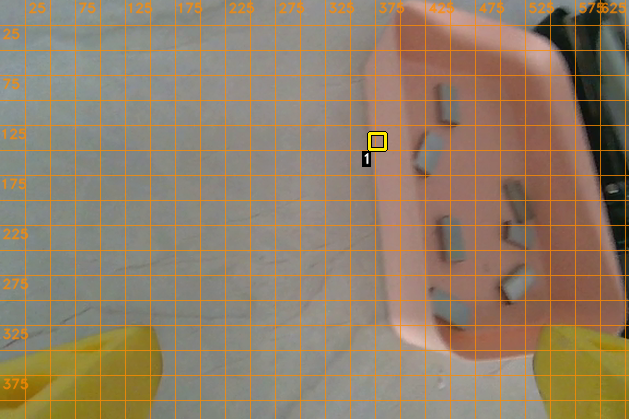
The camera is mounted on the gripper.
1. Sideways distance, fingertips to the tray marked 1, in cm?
Right 1.8 centimeters.
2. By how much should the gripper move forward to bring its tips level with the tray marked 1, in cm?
14.8 centimeters.
